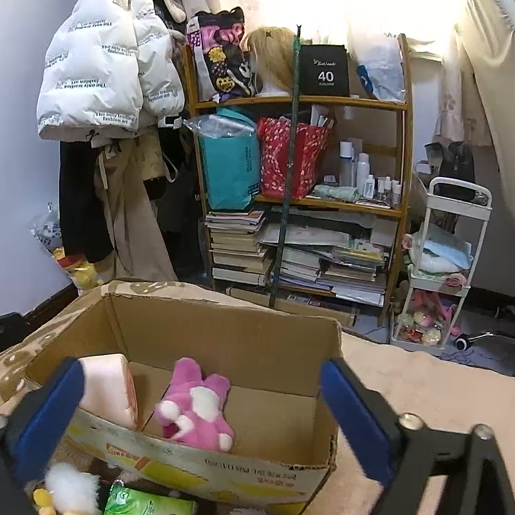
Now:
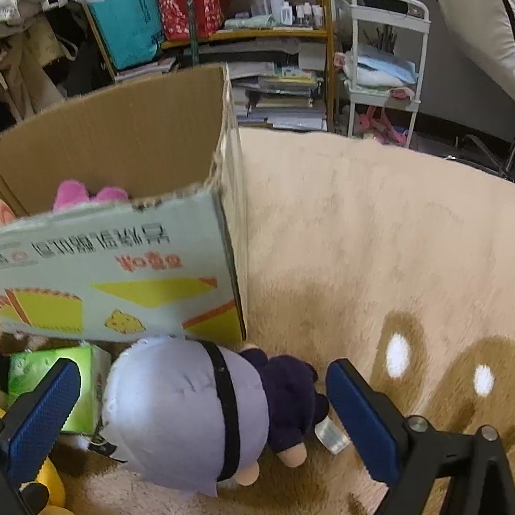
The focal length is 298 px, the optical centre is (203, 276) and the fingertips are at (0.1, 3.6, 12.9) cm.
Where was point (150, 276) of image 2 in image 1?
[269, 486]
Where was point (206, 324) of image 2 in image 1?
[281, 506]
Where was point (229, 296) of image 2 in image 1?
[306, 499]
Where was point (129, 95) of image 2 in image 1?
[261, 319]
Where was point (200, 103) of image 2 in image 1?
[315, 346]
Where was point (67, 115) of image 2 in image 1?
[203, 311]
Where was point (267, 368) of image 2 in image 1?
out of view
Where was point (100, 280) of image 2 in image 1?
[236, 480]
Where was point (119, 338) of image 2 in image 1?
[211, 499]
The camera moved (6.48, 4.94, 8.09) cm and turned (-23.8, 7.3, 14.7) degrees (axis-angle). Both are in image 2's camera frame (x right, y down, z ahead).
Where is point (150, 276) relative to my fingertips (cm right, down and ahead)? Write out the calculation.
Same point in image 1: (269, 486)
Lens distortion: too large to triangulate
Depth ≈ 11.6 cm
Right of the camera = (x − centre x) × depth / focal length = (150 − 203) × 11.6 / 298 = -2.1 cm
Down from the camera = (y − centre y) × depth / focal length = (276 − 276) × 11.6 / 298 = 0.0 cm
Offset = (right, down, depth) − fingertips = (-2.1, 0.0, 11.6) − (0.1, 3.6, 12.9) = (-2.2, -3.6, -1.3) cm
Between the fingers? no
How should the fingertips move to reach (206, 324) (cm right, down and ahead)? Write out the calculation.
Same point in image 1: (281, 506)
Lens distortion: too large to triangulate
Depth ≈ 15.1 cm
Right of the camera = (x − centre x) × depth / focal length = (206 − 203) × 15.1 / 298 = 0.2 cm
Down from the camera = (y − centre y) × depth / focal length = (324 − 276) × 15.1 / 298 = 2.4 cm
Offset = (right, down, depth) − fingertips = (0.2, 2.4, 15.1) − (0.1, 3.6, 12.9) = (0.1, -1.2, 2.2) cm
Between the fingers? no
